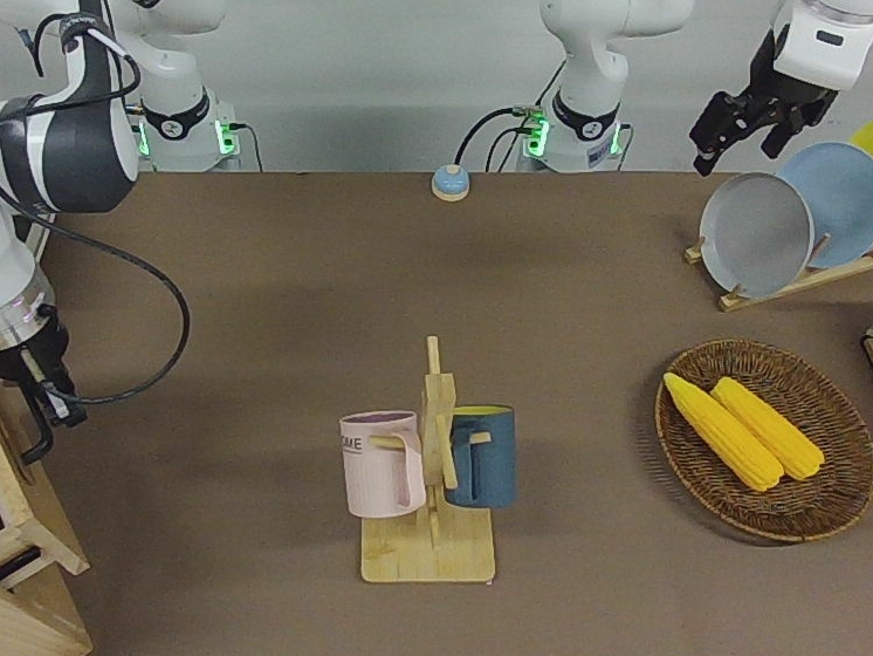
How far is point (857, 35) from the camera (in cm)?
60.4
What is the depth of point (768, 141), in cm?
80.2
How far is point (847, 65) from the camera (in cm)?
59.7
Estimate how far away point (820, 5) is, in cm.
60.5
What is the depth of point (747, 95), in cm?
71.1
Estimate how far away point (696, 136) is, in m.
0.744
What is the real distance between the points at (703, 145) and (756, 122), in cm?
5.3
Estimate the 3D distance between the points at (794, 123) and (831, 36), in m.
0.156
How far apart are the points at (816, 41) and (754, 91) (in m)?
0.097
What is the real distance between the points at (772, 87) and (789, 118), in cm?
7.3
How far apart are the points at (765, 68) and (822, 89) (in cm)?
5.5
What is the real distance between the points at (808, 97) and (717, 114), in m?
0.078
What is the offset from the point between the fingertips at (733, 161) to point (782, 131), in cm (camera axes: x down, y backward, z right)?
-2.8, 2.1, 4.4
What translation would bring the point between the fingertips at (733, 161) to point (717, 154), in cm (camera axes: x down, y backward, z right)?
0.2, 4.7, -3.8
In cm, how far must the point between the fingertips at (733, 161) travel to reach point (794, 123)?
7.2
